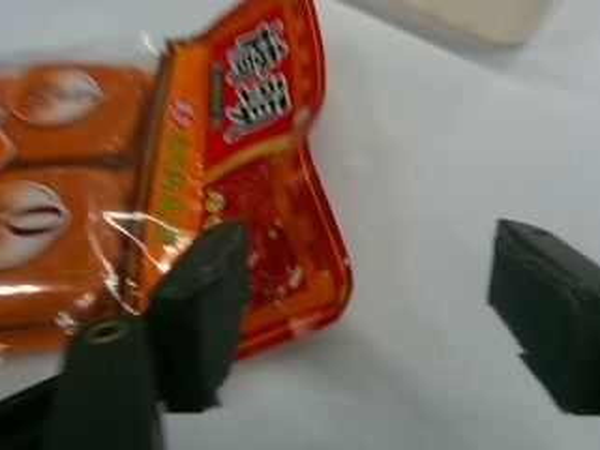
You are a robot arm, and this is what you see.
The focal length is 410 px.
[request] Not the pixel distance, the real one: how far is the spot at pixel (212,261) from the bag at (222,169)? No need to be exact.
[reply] 4 inches
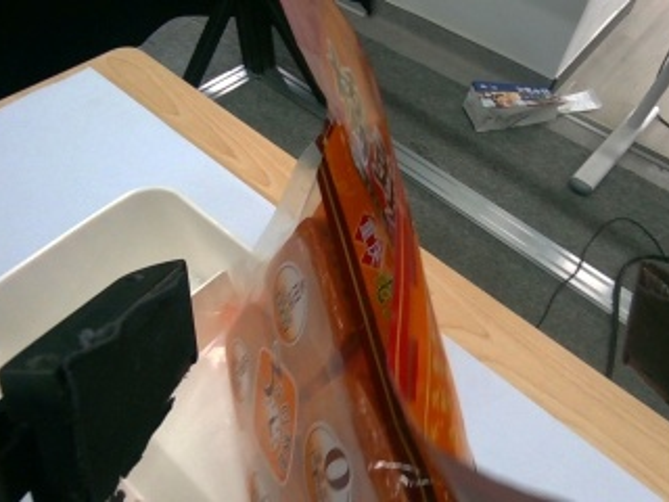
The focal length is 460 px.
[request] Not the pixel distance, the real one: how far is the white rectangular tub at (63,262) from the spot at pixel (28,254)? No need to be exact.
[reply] 5 inches
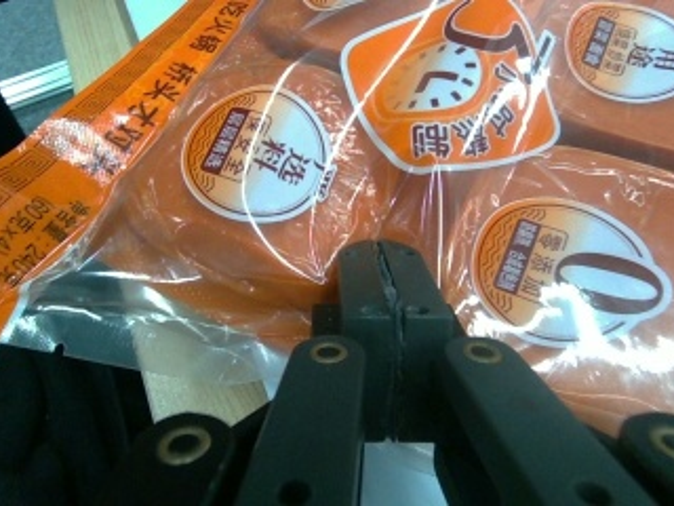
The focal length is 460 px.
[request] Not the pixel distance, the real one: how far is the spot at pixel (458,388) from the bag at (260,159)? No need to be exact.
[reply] 3 inches
